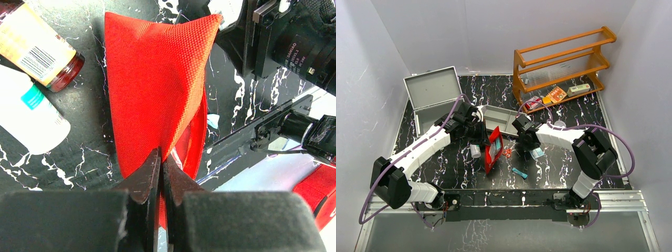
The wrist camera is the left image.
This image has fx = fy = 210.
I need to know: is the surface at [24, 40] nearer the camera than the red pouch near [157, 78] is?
No
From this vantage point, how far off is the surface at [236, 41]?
24.6 cm
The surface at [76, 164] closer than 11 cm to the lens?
No
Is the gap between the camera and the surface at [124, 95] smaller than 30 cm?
Yes
